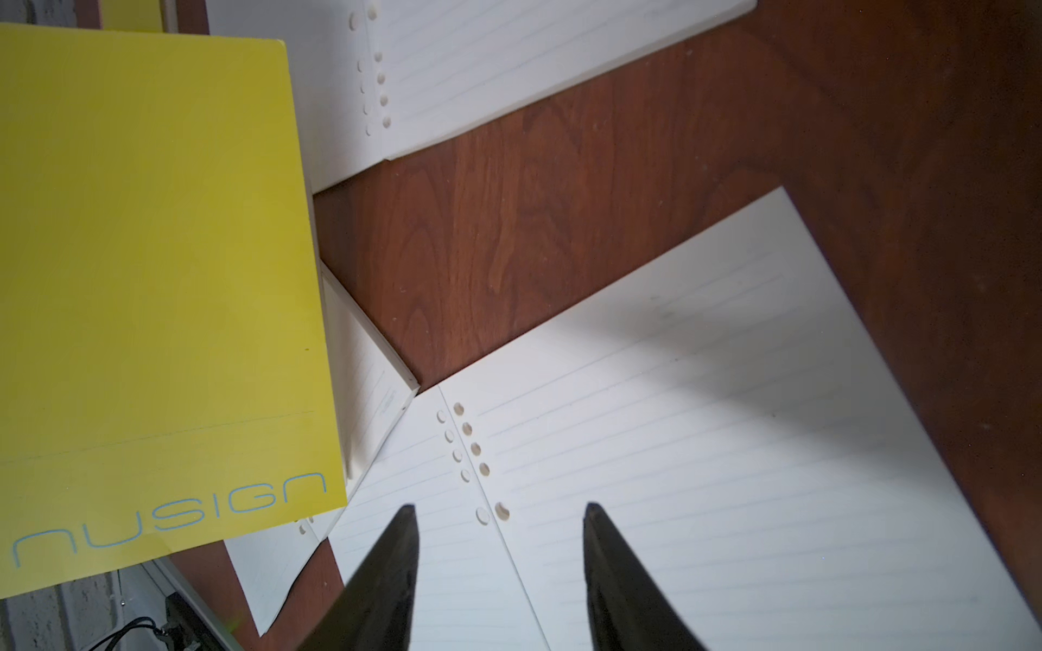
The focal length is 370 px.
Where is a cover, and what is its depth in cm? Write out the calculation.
Position in the image: (151, 253)
Edge pixels: (172, 35), (172, 550)
Apparent span = 550 − 35 = 515 px
Physical span ≈ 22.1 cm
Depth = focal length × physical span / apparent span = 370 × 22.1 / 515 = 15.9 cm
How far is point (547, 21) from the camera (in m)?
0.132
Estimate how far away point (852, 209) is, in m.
0.100
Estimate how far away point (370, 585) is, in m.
0.068
